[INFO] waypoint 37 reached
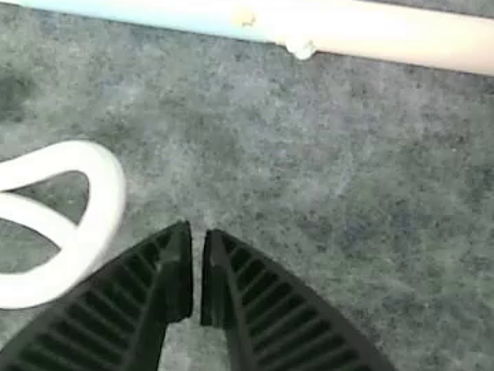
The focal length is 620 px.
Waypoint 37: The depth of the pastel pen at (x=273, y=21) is 14 cm.
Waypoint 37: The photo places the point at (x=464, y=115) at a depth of 15 cm.
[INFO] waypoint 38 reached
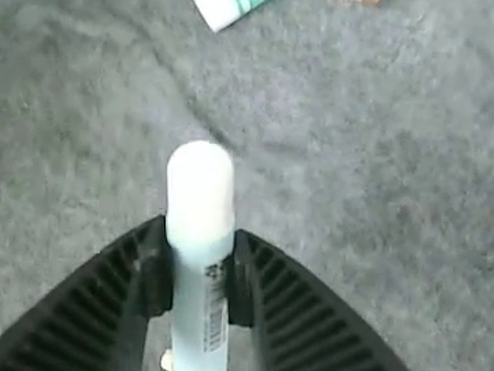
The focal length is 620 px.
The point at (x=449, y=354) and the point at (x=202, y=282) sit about 18 cm from each other.
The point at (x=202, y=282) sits 13 cm from the camera.
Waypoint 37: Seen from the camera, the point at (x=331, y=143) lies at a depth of 15 cm.
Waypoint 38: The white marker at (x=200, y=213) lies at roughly 12 cm from the camera.
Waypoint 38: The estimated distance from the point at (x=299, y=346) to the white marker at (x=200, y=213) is 3 cm.
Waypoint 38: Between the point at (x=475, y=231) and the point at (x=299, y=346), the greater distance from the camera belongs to the point at (x=475, y=231).
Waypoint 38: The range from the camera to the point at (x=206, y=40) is 25 cm.
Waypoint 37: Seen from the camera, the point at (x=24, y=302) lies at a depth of 14 cm.
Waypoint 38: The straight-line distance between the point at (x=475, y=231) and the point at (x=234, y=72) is 12 cm.
